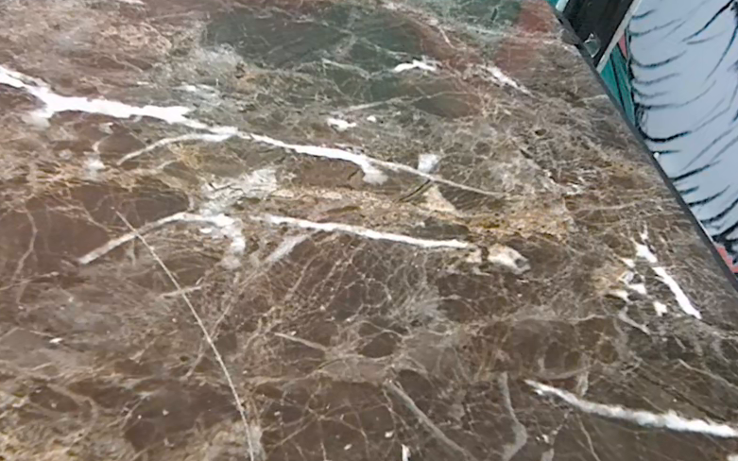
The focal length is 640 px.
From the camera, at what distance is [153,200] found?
0.760 feet

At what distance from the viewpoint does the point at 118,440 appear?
16.7 cm

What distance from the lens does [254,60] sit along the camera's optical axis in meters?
0.308

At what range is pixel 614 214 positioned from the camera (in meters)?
0.297

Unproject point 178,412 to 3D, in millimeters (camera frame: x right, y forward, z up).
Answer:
(-56, 177, -50)

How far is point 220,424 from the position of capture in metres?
0.178

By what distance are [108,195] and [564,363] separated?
0.571 feet

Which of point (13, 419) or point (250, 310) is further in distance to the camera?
point (250, 310)

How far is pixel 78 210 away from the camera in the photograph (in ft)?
0.717

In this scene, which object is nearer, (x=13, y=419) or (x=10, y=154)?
(x=13, y=419)

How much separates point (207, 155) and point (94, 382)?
10.5cm

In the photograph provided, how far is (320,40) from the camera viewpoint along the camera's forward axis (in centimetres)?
33.5

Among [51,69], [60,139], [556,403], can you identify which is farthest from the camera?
[51,69]

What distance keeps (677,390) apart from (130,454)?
0.189 meters

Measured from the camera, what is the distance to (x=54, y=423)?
165 mm

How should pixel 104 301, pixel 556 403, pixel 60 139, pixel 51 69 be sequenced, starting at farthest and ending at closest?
pixel 51 69 → pixel 60 139 → pixel 556 403 → pixel 104 301

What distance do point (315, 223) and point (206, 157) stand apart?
2.04 inches

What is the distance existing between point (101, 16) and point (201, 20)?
47 millimetres

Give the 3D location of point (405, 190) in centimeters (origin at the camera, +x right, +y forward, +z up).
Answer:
(1.4, 27.2, 1.4)

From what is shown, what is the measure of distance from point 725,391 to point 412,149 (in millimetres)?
152

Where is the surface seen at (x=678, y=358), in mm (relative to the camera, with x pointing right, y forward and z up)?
(116, 245, -47)

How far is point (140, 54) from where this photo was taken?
289 mm

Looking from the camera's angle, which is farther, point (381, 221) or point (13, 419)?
point (381, 221)
